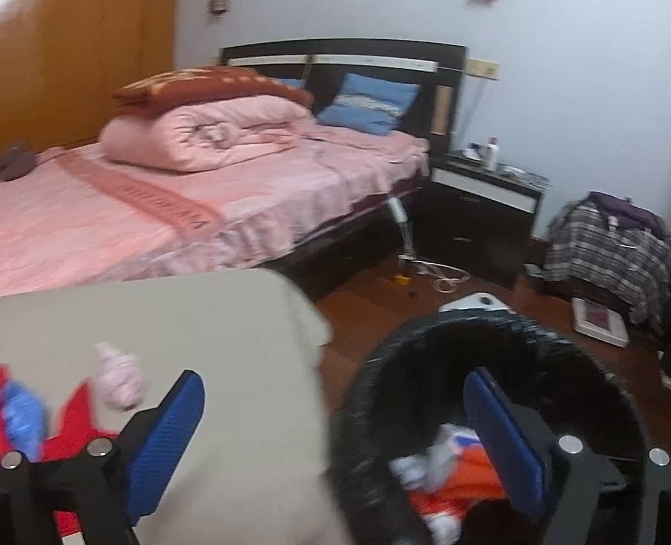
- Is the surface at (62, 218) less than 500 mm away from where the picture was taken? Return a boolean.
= false
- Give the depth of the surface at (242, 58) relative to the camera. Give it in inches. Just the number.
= 87
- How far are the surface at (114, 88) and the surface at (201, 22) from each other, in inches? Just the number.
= 38
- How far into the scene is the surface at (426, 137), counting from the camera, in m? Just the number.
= 1.69
